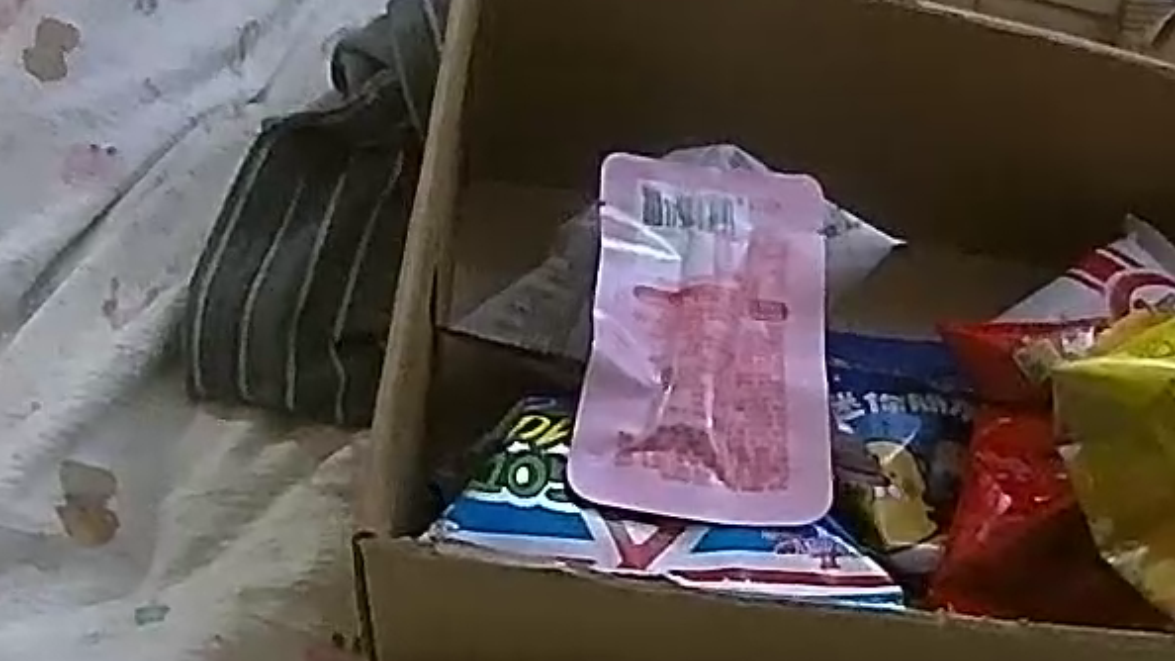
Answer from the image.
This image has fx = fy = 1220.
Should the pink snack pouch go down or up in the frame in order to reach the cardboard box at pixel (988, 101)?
up
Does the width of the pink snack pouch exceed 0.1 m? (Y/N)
N
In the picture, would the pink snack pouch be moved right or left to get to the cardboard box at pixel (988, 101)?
right
